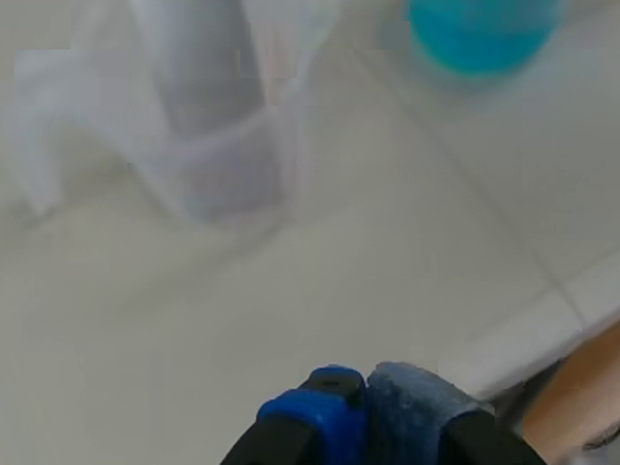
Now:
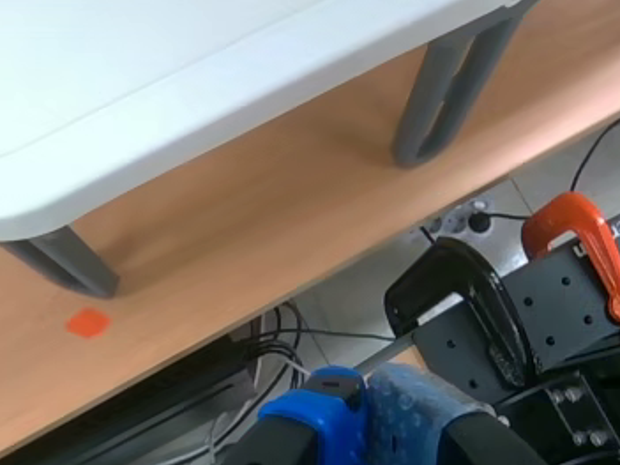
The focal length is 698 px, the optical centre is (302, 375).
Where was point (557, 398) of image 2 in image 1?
out of view
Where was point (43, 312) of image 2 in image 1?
out of view
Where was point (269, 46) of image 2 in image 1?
hidden
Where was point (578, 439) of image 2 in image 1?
out of view
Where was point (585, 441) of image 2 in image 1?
out of view
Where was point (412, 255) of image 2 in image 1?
out of view
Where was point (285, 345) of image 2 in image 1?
out of view
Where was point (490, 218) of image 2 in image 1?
hidden
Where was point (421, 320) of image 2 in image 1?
out of view
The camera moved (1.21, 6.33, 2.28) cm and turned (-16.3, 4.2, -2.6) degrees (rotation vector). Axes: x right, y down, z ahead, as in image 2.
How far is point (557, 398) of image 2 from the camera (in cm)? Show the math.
In image 1: out of view, so can't triangulate
Estimated depth: about 43.4 cm
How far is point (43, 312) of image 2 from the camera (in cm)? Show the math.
In image 1: out of view, so can't triangulate
Estimated depth: about 47.7 cm
